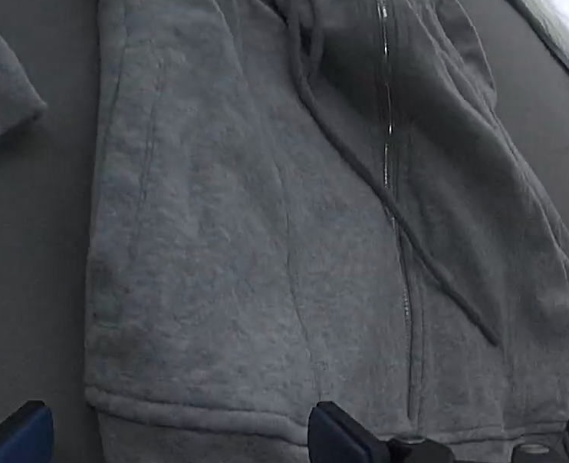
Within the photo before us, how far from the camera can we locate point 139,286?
0.526 feet

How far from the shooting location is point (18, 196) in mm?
162

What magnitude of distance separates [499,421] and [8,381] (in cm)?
24.9

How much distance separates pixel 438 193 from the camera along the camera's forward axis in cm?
30.5

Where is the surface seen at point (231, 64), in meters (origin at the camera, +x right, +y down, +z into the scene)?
(-0.019, -0.065, 0.216)

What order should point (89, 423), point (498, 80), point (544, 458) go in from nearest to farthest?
point (544, 458)
point (89, 423)
point (498, 80)

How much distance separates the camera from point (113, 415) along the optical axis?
0.151 m

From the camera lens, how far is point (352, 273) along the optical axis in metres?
0.239

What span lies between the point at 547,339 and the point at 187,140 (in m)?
0.256

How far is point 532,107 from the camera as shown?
1.800ft

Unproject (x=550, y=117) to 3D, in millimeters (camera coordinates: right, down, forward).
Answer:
(304, -131, 588)

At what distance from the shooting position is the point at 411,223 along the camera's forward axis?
0.932 feet

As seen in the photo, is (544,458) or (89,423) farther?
(89,423)

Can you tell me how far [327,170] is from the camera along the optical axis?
0.254 m

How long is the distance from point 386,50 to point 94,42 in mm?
158

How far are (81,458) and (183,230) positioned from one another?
0.075 m

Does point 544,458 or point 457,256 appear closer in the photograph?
point 544,458

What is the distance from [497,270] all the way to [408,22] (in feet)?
0.480

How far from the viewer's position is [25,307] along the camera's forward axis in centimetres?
15.2

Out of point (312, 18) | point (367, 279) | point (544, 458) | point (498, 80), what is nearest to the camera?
point (544, 458)

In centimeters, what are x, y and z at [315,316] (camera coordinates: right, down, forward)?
(1.2, 3.2, 21.5)

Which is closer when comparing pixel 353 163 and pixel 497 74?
pixel 353 163

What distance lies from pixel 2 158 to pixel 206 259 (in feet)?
0.236
